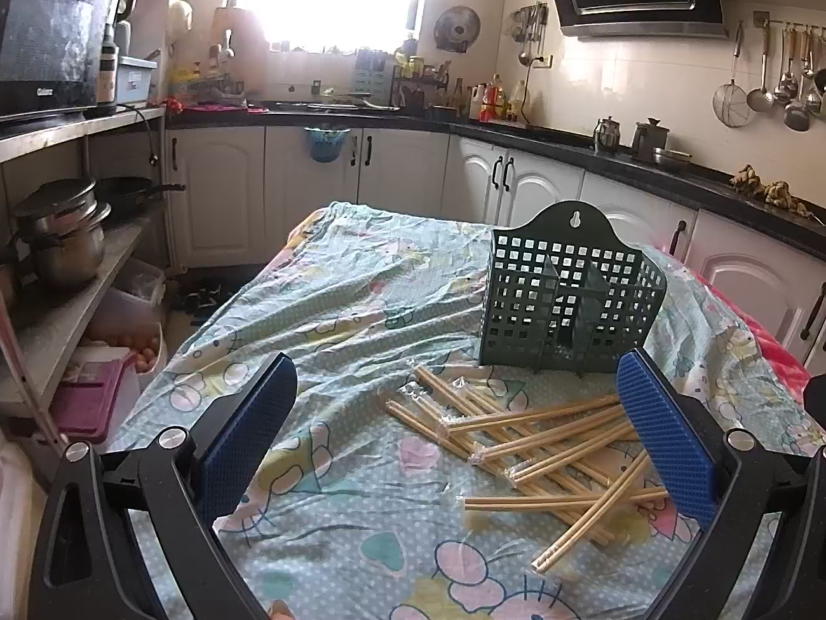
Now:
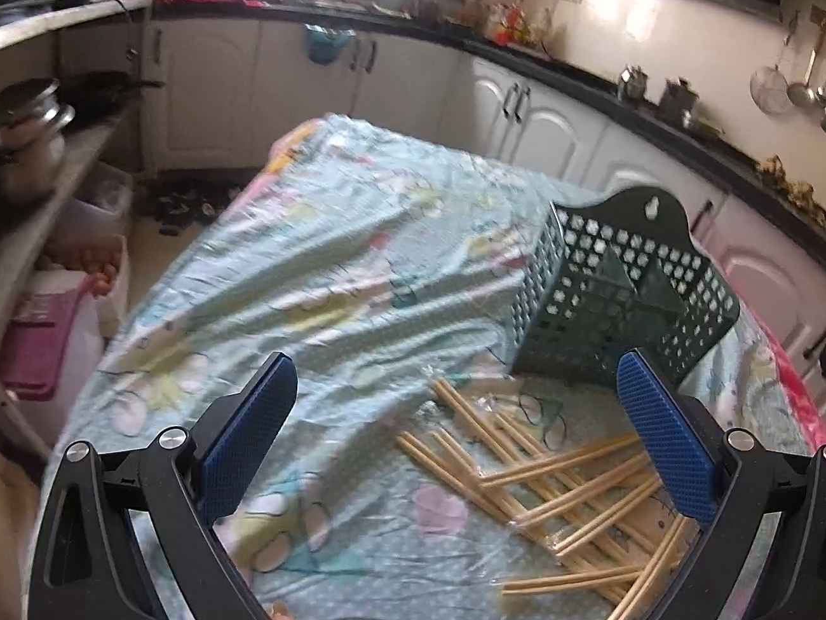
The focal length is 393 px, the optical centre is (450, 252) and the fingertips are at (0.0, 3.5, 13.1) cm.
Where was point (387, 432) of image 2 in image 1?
[378, 401]
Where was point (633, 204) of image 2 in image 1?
[559, 219]
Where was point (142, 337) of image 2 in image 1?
[196, 350]
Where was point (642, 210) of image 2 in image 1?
[568, 222]
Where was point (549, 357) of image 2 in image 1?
[510, 349]
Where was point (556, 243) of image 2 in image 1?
[501, 261]
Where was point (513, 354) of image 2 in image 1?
[480, 349]
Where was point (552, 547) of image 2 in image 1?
[509, 476]
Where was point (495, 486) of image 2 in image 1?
[460, 431]
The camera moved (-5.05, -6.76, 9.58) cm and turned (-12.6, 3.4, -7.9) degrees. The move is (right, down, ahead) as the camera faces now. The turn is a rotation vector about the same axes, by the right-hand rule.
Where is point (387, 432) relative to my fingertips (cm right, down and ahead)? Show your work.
Match in image 1: (378, 401)
Lens distortion: significant, but it mostly cancels in the depth
With the camera's turn undone = (378, 401) rotated by (12.6, -3.4, 7.9) degrees = (345, 298)
Parallax in y = 298 − 432 = -134 px
Pixels from centre = 298 − 252 = 46 px
Depth = (focal length × move down − pixels from centre × move ahead) / parallax = (393 × (-6.76) − 46 × 9.58) / (-134) = (-2656.68 − 440.68) / (-134) = -3097.36 / (-134) = 23.1 cm
Right of the camera ≈ -4.1 cm
Down from the camera ≈ 11.6 cm
From the fingertips = (right, down, depth) − fingertips = (-4.1, 11.6, 23.1) − (0.0, 3.5, 13.1) = (-4.1, 8.1, 10.0) cm
Is that point where the fingertips would close? no
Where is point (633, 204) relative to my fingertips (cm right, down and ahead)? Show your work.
Match in image 1: (559, 219)
Lens distortion: too large to triangulate
Estimated depth ≈ 29.4 cm
Right of the camera ≈ 14.9 cm
Down from the camera ≈ -3.9 cm
From the fingertips = (right, down, depth) − fingertips = (14.9, -3.9, 29.4) − (0.0, 3.5, 13.1) = (14.9, -7.4, 16.3) cm
Is that point where the fingertips would close? no
